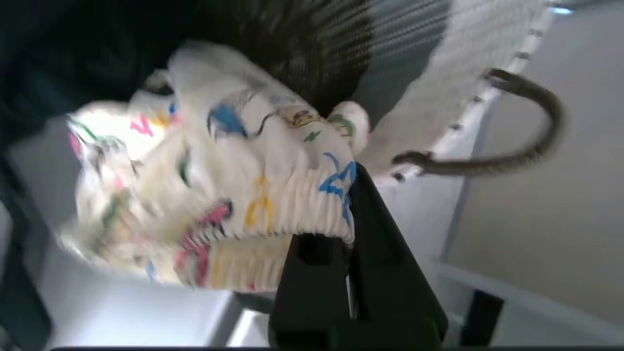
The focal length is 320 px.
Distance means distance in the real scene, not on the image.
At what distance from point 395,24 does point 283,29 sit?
0.665 ft

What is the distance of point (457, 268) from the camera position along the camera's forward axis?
2.908ft

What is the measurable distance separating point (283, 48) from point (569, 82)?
787mm

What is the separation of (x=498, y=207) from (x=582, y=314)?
296mm

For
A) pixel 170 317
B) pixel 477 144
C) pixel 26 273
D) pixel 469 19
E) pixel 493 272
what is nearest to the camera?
pixel 469 19

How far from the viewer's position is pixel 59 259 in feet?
1.705

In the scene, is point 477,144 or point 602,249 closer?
point 602,249

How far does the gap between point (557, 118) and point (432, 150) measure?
0.090 meters

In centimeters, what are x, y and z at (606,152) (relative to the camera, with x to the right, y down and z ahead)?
(69.3, -5.1, 72.1)

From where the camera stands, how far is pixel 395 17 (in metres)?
0.522

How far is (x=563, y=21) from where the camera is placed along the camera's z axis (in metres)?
0.905

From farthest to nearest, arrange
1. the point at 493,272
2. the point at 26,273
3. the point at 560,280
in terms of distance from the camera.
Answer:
the point at 493,272
the point at 560,280
the point at 26,273

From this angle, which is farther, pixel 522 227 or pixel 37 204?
pixel 522 227

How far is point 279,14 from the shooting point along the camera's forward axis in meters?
0.570

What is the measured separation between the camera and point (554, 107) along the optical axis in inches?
9.25

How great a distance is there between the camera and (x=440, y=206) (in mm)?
924

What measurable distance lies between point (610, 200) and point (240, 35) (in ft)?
2.812

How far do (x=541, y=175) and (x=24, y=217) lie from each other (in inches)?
43.19

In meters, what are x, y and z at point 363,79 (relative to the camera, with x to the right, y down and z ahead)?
(0.093, -0.165, 0.545)

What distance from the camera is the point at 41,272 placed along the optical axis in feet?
1.672

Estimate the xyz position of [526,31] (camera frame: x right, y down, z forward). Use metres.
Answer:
(0.217, -0.143, 0.310)

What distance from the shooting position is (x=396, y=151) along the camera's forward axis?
0.275 metres

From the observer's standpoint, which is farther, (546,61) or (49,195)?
(546,61)
